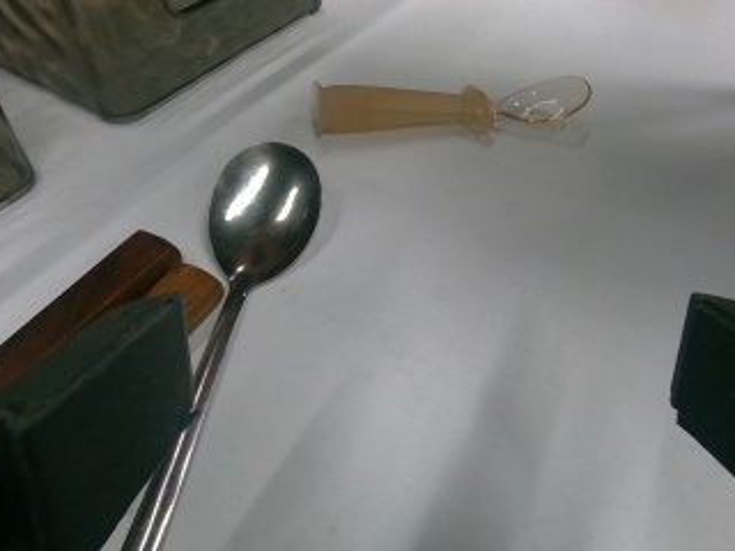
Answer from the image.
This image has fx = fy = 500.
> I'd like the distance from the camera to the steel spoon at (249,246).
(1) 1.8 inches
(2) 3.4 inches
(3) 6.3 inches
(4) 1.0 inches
3
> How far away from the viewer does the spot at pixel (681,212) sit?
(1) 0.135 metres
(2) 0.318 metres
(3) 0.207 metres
3
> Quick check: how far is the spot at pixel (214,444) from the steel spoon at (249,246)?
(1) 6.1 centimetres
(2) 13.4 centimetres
1
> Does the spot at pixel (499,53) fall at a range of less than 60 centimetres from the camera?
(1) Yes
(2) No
1
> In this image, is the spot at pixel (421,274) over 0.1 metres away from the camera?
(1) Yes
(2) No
1
